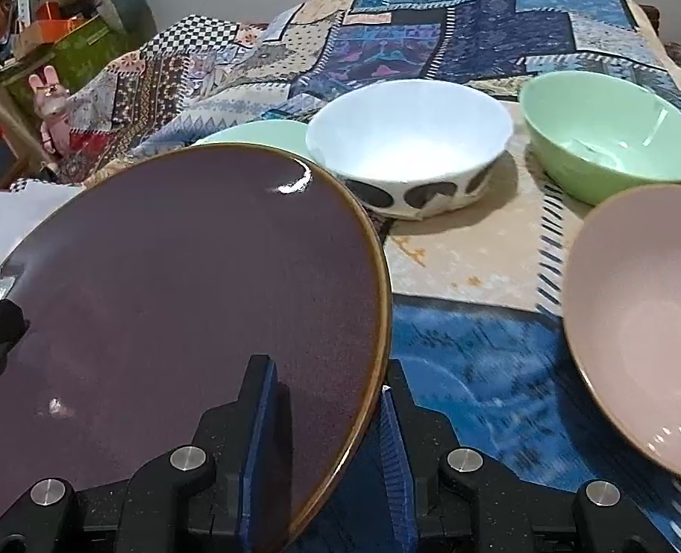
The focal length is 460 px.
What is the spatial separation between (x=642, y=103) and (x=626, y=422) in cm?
26.3

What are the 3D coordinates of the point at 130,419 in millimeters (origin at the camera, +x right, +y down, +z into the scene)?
(-68, 47, 135)

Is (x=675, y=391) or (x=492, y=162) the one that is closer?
(x=675, y=391)

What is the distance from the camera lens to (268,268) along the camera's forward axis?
0.498 ft

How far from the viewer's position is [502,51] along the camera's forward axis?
0.530 metres

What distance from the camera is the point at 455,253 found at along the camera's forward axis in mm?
264

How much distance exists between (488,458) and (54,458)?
14.0 cm

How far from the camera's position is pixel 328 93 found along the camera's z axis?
22.41 inches

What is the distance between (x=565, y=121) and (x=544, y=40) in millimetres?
271

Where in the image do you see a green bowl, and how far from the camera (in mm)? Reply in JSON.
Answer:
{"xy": [609, 140], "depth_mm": 314}

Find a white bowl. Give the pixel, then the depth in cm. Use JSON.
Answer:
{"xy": [407, 140], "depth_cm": 35.2}

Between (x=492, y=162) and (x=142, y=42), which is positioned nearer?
(x=492, y=162)

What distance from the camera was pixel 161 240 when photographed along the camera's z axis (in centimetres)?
17.6

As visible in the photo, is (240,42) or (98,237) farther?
(240,42)

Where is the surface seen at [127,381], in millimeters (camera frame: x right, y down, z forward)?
(-74, 37, 145)

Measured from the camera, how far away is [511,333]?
0.223m

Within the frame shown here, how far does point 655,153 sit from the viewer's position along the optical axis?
0.924ft

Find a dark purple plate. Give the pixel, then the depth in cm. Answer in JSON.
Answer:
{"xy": [182, 304], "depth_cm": 15.8}

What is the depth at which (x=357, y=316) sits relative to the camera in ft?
0.408

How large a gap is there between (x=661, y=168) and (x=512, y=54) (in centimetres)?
31.9
